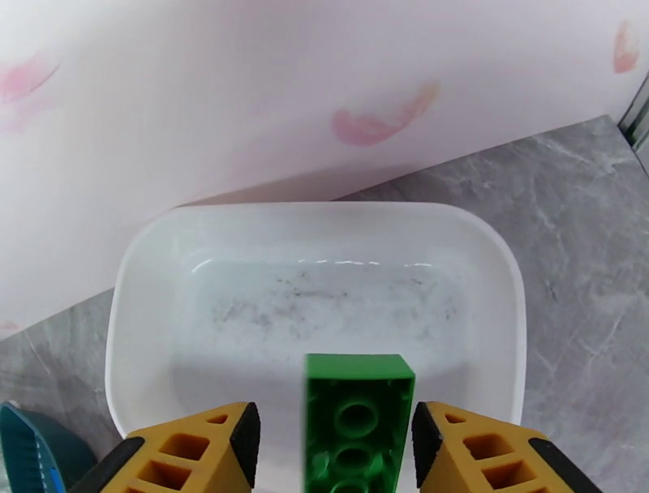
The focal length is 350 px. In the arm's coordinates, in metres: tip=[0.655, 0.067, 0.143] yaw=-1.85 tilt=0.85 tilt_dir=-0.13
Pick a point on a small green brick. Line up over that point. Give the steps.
Small green brick: pixel (359, 394)
Going straight down, the gripper lands at: (340, 419)
Error right in the image ~ 0.006 m
Error up in the image ~ 0.008 m
Image right, in the arm's axes = (cos(yaw), sin(yaw)) = (cos(-1.85), sin(-1.85)) = (-0.276, -0.961)
Image up, in the arm's axes = (-sin(yaw), cos(yaw)) = (0.961, -0.276)
Move = error right * image right + error up * image up = 0.006 * (-0.276, -0.961) + 0.008 * (0.961, -0.276) = (0.006, -0.008) m
Target = tip + move = (0.655, 0.067) + (0.006, -0.008) = (0.661, 0.059) m
Distance to move = sqrt(0.006**2 + (-0.008)**2) = 0.010 m
Lined up already (within 0.02 m)? 0.010 < 0.02, so yes
